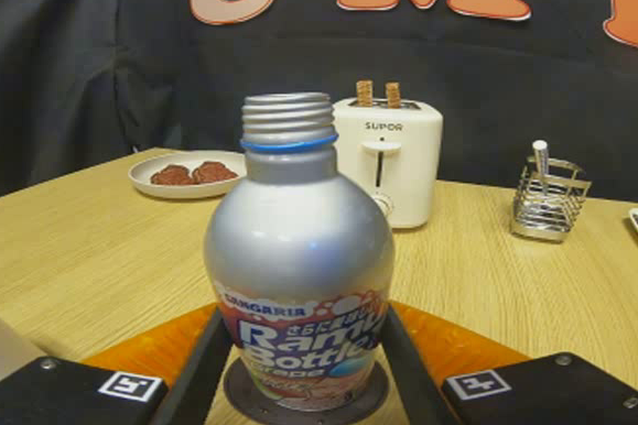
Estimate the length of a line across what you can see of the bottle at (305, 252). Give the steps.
True span ~ 5.9 cm
Edges: (204, 252), (393, 252)
Span in pixels = 393 - 204 = 189 px
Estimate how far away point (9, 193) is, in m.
0.596
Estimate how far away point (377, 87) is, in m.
0.622
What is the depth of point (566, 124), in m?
0.495
